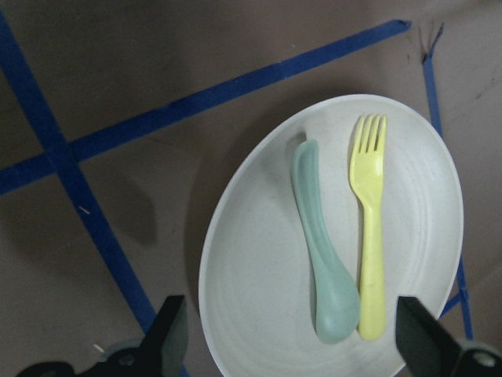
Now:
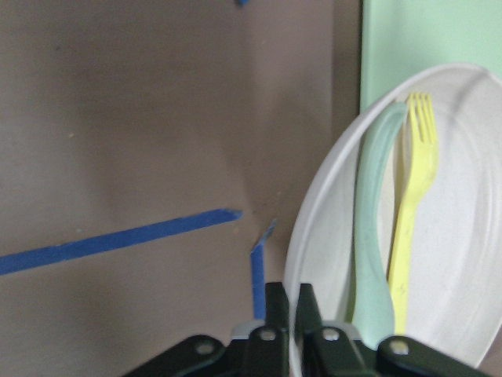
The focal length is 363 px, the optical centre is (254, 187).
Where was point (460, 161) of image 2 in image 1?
out of view
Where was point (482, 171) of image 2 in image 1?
out of view
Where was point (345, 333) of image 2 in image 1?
on the gripper
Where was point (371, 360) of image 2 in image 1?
on the gripper
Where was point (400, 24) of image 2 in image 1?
out of view
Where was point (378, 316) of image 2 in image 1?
out of view
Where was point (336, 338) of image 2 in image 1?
on the gripper
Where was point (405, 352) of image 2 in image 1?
on the gripper
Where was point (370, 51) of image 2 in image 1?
out of view
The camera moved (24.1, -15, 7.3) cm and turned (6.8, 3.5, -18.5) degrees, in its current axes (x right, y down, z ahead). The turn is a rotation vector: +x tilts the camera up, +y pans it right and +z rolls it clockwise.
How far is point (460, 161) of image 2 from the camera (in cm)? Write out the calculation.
Same point in image 1: out of view, so can't triangulate
Estimated depth ≈ 23.5 cm
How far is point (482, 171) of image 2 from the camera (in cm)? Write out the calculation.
Same point in image 1: out of view, so can't triangulate
Estimated depth ≈ 24.2 cm
